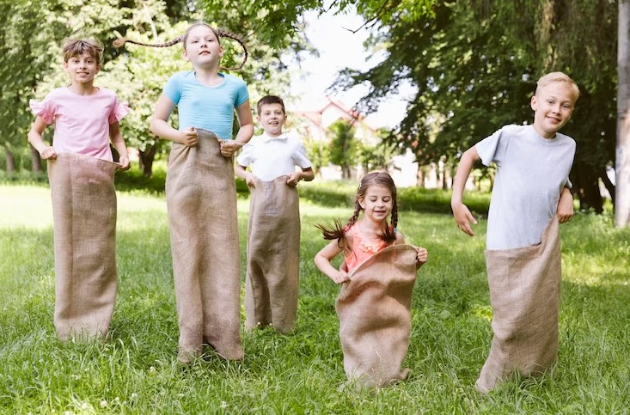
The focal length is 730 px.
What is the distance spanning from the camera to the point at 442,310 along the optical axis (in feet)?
22.5

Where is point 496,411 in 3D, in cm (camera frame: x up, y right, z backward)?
(-111, 98, -395)

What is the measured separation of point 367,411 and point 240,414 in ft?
2.25

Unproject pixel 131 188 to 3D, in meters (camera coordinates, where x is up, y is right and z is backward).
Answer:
(0.72, -7.05, -27.91)

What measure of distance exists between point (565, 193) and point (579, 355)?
1204 mm

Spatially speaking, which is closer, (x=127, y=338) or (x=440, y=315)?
(x=127, y=338)

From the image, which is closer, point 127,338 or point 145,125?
point 127,338

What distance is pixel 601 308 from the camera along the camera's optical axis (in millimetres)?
6887

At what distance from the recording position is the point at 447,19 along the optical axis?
23.8 metres

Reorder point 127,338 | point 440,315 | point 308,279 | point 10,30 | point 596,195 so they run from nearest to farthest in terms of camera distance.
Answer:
1. point 127,338
2. point 440,315
3. point 308,279
4. point 596,195
5. point 10,30

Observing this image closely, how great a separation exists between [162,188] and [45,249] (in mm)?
19592

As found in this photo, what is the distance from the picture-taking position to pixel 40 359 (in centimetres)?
460

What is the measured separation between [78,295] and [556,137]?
3.56 metres

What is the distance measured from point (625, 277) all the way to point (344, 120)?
175 ft

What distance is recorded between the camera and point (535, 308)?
4215 millimetres

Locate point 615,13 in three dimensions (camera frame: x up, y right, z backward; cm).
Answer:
(372, 576, -1395)

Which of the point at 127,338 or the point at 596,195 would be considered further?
the point at 596,195

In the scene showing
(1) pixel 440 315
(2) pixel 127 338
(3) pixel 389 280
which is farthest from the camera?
(1) pixel 440 315

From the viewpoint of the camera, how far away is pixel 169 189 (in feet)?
16.0

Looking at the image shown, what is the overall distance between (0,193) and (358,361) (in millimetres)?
21291

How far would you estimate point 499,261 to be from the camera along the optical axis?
4281 mm

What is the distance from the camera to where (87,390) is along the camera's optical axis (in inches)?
162

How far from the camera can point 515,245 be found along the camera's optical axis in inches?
167
